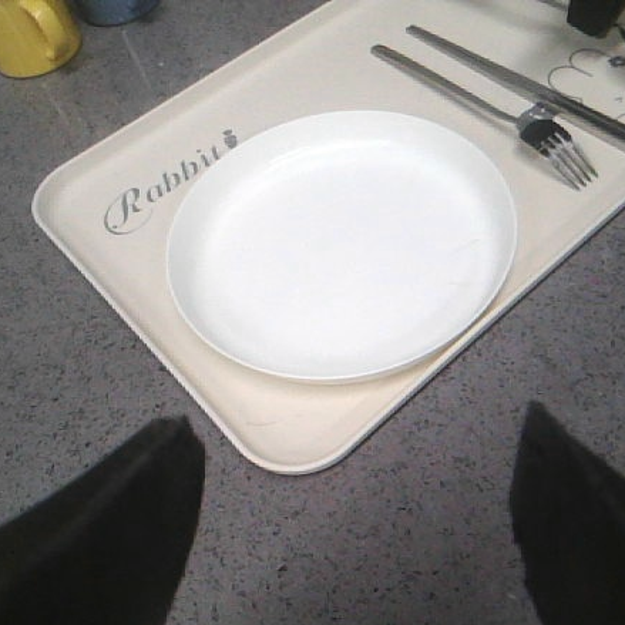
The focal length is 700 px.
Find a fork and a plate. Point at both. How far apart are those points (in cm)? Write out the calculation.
Fork: at (537, 128), depth ≈ 39.5 cm
Plate: at (345, 242), depth ≈ 38.0 cm
Difference in the image plane ≈ 12.6 cm
Depth difference = 39.5 − 38.0 = 1.5 cm
Total distance = √(difference in the image plane² + depth difference²) = √(12.6² + 1.5²) = 12.7 cm
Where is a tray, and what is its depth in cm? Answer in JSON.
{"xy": [107, 205], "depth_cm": 42.4}
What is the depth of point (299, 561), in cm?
29.0
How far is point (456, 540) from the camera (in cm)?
28.7
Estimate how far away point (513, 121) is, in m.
0.424
